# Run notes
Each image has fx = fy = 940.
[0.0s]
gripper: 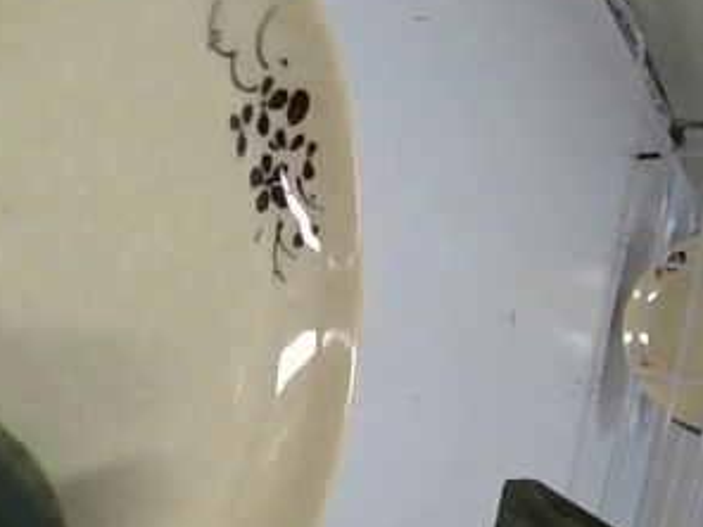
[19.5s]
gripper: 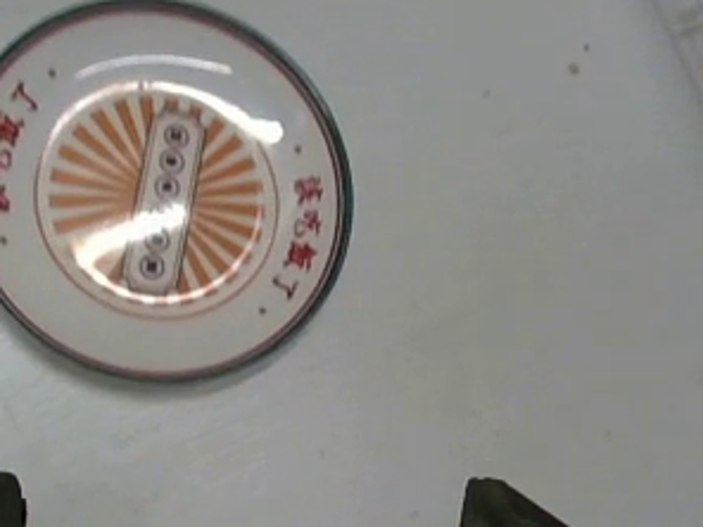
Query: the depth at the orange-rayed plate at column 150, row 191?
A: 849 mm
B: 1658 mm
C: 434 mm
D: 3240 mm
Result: C: 434 mm
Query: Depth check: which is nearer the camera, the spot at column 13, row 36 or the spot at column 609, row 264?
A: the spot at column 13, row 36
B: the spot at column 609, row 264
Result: A: the spot at column 13, row 36
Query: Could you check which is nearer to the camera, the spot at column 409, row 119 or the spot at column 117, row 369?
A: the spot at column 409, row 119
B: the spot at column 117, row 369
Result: B: the spot at column 117, row 369
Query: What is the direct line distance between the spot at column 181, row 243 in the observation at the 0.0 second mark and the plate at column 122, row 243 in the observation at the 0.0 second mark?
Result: 17 mm
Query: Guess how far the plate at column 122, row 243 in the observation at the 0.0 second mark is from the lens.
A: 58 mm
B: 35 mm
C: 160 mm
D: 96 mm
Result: C: 160 mm
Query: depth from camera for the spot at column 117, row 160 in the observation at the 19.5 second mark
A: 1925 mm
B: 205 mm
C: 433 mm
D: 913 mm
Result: C: 433 mm
